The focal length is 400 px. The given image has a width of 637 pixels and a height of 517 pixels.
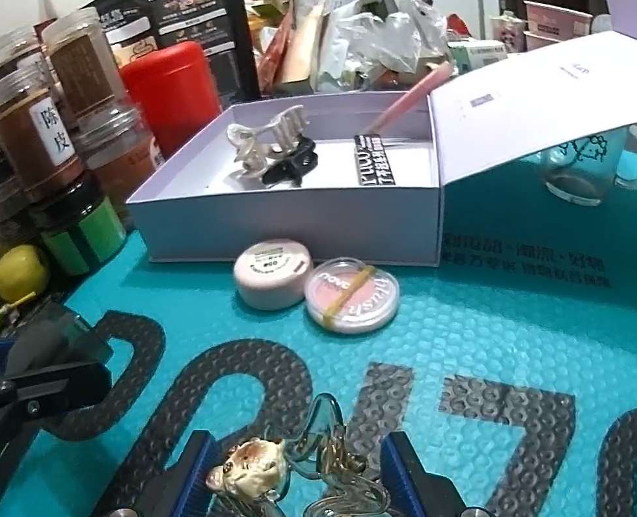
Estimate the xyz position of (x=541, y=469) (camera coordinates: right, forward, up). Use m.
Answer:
(0.100, 0.138, -0.087)

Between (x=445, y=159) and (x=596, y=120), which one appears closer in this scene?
(x=596, y=120)

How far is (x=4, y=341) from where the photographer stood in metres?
0.143

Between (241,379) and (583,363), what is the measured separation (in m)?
0.187

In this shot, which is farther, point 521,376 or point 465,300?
point 465,300

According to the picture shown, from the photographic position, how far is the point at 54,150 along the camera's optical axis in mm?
279

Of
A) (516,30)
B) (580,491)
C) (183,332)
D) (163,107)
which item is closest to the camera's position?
(580,491)

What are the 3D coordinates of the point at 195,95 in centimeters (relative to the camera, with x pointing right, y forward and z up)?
(-12.5, 38.5, 17.7)

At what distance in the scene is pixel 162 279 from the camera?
0.287m

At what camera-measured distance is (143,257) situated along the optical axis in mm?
319

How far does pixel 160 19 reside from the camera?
415mm

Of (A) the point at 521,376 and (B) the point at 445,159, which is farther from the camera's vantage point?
(B) the point at 445,159

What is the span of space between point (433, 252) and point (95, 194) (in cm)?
27.6

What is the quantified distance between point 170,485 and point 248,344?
0.465 feet

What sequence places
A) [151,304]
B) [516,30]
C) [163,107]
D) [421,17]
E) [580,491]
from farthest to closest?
[516,30]
[421,17]
[163,107]
[151,304]
[580,491]

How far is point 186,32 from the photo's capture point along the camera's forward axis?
435 mm

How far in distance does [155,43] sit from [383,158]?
330mm

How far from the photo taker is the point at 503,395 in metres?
0.171

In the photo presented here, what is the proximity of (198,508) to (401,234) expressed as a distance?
19.7 centimetres

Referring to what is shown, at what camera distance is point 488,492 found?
0.135 meters

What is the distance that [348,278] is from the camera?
0.238 meters

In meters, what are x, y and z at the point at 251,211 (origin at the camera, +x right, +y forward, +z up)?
(-0.043, 0.258, 0.032)

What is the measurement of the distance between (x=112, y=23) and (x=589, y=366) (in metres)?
0.587
